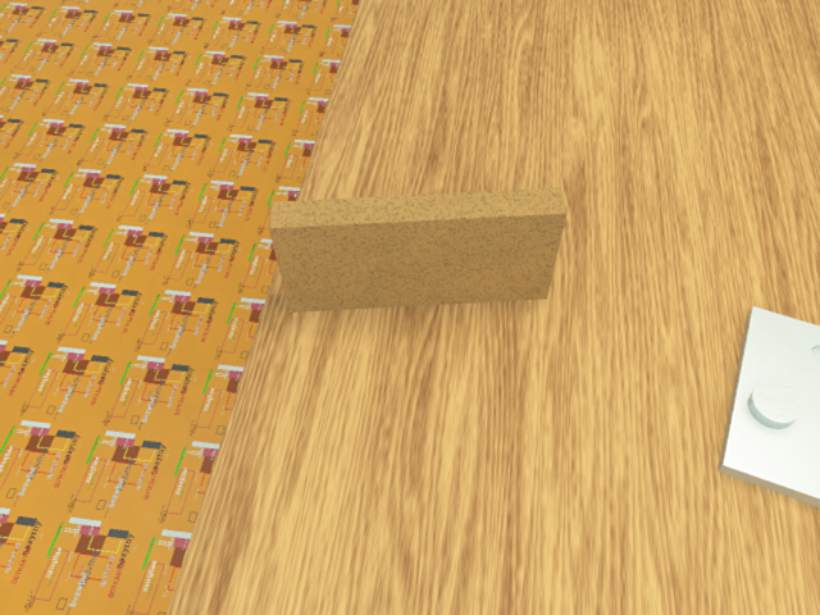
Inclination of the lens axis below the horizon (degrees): 54 degrees
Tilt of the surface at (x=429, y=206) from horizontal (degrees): 0 degrees
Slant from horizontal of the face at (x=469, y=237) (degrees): 90 degrees
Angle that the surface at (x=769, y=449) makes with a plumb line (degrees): 90 degrees
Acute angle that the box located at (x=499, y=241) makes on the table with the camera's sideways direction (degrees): 3 degrees
